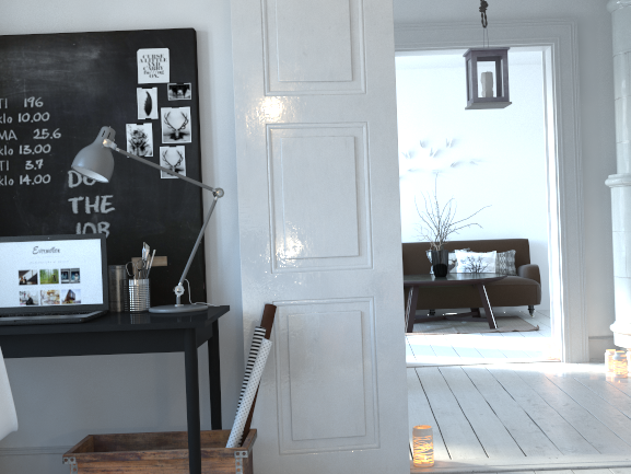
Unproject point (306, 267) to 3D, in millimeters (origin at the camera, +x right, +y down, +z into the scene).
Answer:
(-35, 125, 3959)

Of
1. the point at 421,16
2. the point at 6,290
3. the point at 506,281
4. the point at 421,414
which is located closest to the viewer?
the point at 6,290

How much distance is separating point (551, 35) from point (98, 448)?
4658 mm

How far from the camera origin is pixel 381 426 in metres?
3.99

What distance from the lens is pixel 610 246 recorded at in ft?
23.1

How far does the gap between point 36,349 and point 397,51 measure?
171 inches

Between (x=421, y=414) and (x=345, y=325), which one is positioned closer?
(x=345, y=325)

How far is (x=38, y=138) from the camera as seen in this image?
13.4ft

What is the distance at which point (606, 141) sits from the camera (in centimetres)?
702

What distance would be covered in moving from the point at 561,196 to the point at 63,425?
418 cm

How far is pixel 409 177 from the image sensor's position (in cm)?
1105

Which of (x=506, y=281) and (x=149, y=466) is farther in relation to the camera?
(x=506, y=281)

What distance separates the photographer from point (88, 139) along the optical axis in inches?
160

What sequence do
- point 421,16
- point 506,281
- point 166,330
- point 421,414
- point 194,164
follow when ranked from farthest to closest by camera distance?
point 506,281, point 421,16, point 421,414, point 194,164, point 166,330

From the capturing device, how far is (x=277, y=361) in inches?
155

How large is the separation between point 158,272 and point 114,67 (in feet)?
2.85

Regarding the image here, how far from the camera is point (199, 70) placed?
13.5 ft

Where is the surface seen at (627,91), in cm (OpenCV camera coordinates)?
(215, -100, 660)

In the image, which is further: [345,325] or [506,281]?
[506,281]

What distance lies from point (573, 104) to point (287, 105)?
3652 millimetres

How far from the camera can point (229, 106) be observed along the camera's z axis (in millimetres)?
4096

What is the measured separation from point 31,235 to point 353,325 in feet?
4.32

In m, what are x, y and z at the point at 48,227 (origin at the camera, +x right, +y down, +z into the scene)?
(-1.11, -0.04, 4.08)
